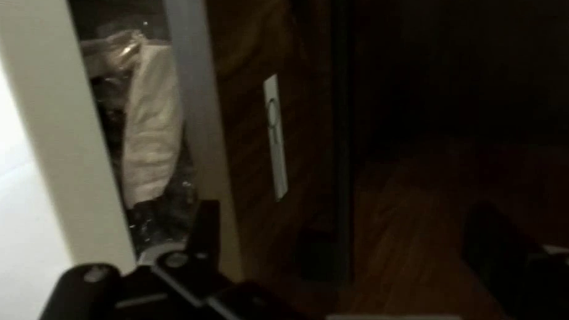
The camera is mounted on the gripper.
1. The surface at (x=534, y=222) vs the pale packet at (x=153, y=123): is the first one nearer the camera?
no
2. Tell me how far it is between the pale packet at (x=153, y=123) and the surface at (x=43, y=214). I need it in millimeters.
81
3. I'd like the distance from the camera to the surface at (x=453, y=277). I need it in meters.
0.522
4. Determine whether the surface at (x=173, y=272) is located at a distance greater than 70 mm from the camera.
yes
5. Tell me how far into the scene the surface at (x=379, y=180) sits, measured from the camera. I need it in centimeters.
74.0
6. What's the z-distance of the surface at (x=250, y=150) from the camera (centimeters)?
21.8
